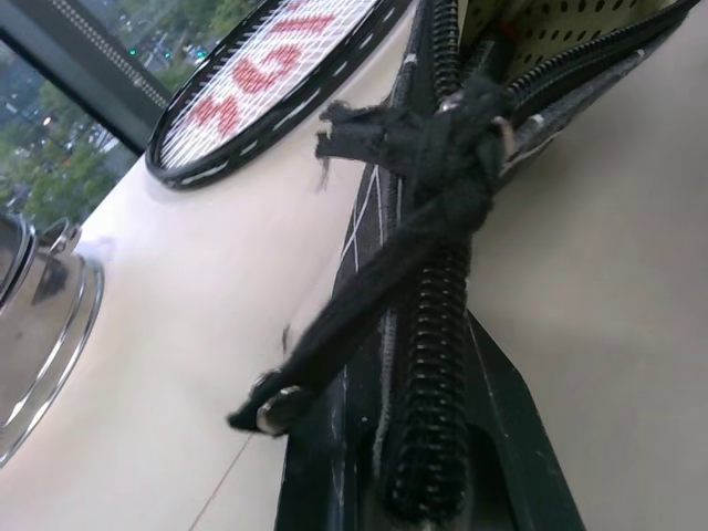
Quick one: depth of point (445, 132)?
About 6.8 cm
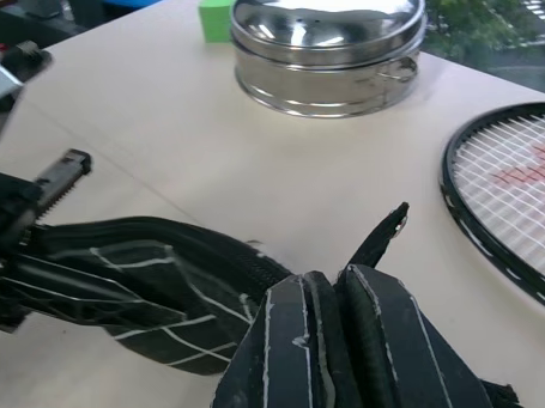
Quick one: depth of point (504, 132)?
About 44.6 cm
